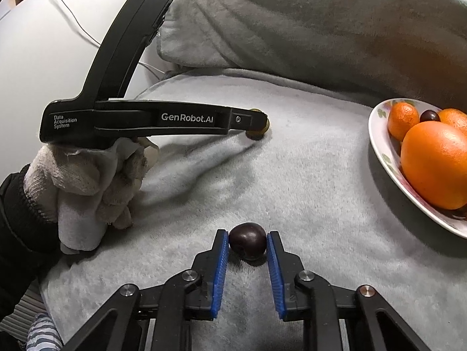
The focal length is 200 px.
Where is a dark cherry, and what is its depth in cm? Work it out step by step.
Location: (247, 245)
Edge pixels: (247, 222), (247, 259)
Apparent span = 259 − 222 = 37 px
Actual span ≈ 2.3 cm
Distance from the camera = focal length × actual span / apparent span = 200 × 2.3 / 37 = 12.4 cm
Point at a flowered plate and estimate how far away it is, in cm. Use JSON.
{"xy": [380, 142], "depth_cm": 14.2}
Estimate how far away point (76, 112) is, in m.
0.077
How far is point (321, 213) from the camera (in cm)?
14.0
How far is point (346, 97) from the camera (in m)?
0.232
